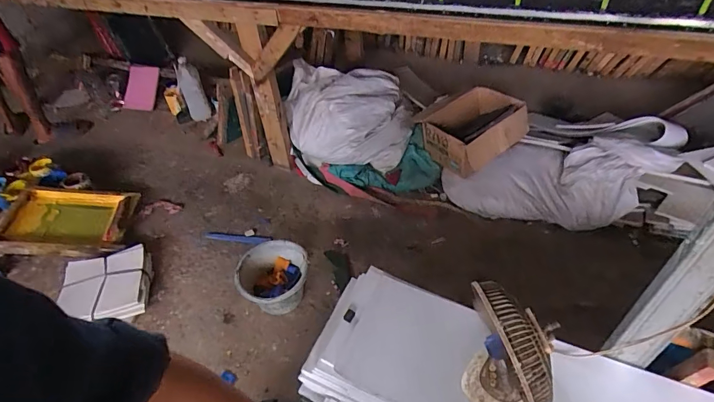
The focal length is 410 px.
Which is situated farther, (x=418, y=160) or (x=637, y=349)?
(x=418, y=160)

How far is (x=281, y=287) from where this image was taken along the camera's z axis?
1376 millimetres

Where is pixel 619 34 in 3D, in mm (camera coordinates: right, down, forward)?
(690, -437, 1068)

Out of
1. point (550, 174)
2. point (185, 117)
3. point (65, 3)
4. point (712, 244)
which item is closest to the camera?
point (712, 244)

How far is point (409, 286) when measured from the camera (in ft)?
3.370

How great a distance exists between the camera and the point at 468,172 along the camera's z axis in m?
1.673

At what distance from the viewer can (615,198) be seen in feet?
4.916

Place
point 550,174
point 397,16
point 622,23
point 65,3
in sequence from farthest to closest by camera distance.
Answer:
1. point 65,3
2. point 550,174
3. point 397,16
4. point 622,23

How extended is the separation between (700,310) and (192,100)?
2.362 meters

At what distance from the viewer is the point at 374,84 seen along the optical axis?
1.832 m

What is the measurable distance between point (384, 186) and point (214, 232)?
74.3 cm

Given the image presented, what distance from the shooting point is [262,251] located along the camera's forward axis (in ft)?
4.766

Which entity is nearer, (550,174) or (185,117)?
(550,174)

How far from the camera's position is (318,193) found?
5.931 ft

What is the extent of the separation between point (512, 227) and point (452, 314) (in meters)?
0.851

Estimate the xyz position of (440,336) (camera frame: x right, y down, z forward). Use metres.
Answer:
(0.187, 0.305, 0.915)

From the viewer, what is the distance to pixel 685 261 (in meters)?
0.653

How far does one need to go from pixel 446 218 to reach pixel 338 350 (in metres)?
0.966

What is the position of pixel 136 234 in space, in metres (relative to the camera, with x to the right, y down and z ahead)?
(-0.944, 0.142, 1.743)

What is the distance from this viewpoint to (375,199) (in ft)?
5.893

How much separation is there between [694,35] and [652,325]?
74.5 cm

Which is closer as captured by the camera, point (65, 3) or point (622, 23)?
point (622, 23)

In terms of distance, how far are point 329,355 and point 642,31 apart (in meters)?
1.128
